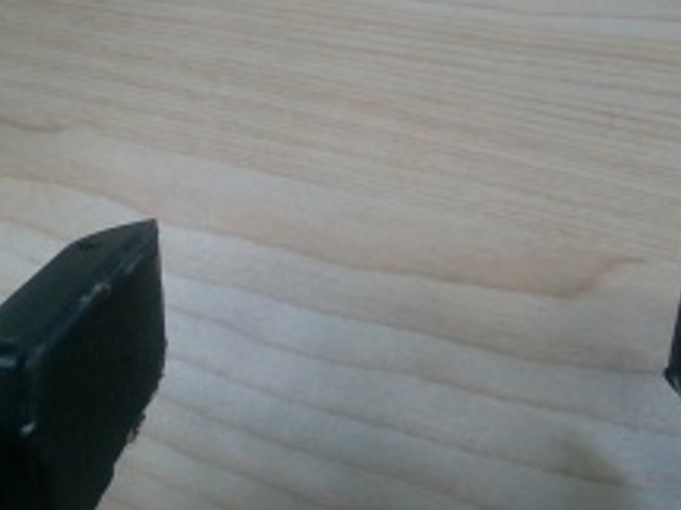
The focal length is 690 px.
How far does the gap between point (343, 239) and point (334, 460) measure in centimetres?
4.7

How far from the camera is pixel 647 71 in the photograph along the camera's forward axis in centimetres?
16.9

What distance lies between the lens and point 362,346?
5.13 inches

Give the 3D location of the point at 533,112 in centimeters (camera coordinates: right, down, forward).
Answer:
(4.6, -3.4, 16.3)

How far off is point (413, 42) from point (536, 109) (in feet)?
0.128

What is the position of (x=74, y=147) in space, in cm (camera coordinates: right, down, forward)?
(-6.4, -2.6, 16.6)

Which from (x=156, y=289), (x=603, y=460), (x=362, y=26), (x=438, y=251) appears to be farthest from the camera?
(x=362, y=26)

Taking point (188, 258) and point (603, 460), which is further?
point (188, 258)

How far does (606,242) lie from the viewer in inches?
5.52

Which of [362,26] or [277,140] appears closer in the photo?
[277,140]

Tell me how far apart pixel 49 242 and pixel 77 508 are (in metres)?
0.088

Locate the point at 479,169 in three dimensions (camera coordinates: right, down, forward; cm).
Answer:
(3.1, -1.9, 15.4)

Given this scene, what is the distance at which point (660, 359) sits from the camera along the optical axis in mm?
125

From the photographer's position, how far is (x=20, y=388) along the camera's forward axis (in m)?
0.064

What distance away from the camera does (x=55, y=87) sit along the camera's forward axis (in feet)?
0.589

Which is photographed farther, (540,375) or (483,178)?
(483,178)

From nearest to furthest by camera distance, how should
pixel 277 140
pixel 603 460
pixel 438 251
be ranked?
pixel 603 460 → pixel 438 251 → pixel 277 140

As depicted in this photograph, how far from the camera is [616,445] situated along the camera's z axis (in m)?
0.116

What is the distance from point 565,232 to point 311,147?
6.0cm

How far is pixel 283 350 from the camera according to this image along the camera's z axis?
0.131 meters

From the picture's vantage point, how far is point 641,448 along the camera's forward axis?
116 mm

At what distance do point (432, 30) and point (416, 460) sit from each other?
0.117 meters

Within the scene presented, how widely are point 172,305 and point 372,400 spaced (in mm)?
45
